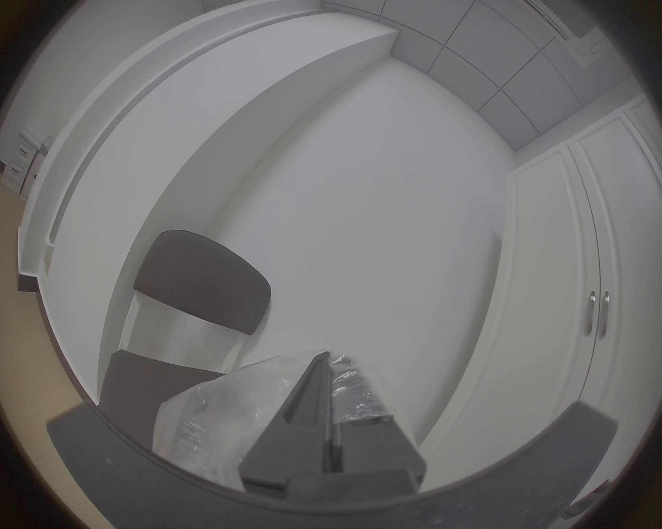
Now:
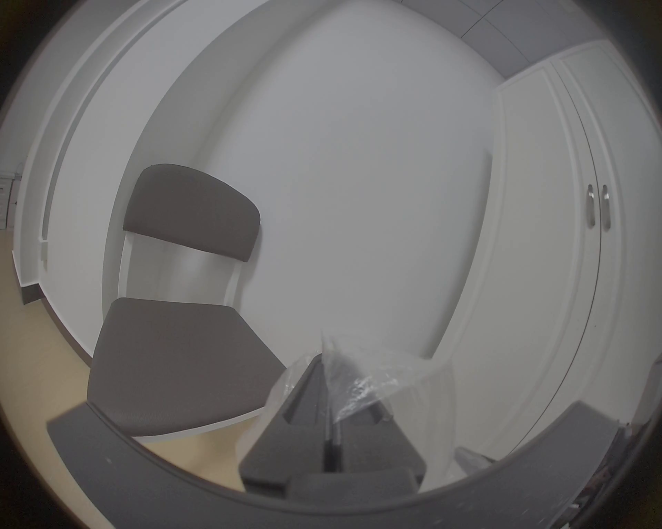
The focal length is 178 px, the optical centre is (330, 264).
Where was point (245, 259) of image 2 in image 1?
[251, 333]
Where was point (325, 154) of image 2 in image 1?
[342, 237]
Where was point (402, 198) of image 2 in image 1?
[410, 286]
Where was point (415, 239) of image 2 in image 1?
[419, 326]
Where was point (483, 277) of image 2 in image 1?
[480, 372]
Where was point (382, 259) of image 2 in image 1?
[384, 344]
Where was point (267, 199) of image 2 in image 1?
[280, 275]
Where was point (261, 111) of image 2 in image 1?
[287, 181]
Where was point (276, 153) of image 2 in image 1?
[295, 229]
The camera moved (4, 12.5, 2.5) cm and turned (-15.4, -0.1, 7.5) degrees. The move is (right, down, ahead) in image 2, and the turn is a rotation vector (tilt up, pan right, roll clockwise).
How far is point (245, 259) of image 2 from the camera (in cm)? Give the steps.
Match in image 1: (251, 333)
Lens distortion: too large to triangulate
Estimated depth ~ 55.2 cm
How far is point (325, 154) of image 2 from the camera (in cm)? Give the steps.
Match in image 1: (342, 237)
Lens distortion: too large to triangulate
Estimated depth ~ 59.5 cm
